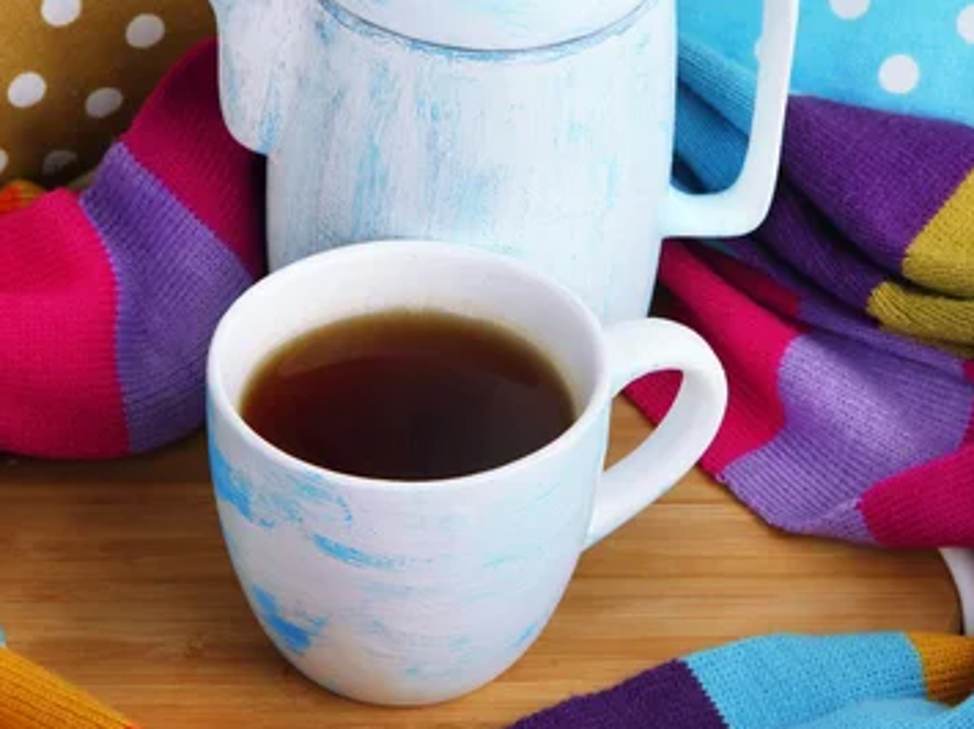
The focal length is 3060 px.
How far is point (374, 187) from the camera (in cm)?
73.6
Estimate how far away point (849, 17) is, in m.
0.853
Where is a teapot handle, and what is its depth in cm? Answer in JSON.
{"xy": [769, 75], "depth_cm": 77.5}
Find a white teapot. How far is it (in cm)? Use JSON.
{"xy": [481, 26], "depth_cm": 70.6}
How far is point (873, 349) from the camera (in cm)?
80.8
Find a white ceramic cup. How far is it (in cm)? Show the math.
Position in the image: (434, 538)
Edges: (253, 604), (676, 324)
Apparent size = √((676 - 253)² + (604 - 324)²) = 507 px
True size ≈ 11.6 cm
Distance from the camera = focal length × true size / apparent size = 3060 × 11.6 / 507 = 70.0 cm
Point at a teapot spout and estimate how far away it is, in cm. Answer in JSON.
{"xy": [248, 15], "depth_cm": 73.1}
